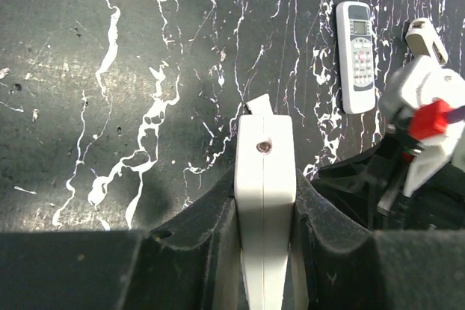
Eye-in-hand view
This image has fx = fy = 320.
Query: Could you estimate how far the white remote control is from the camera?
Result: Approximately 0.380 m.
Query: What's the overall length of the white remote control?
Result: Approximately 0.132 m.
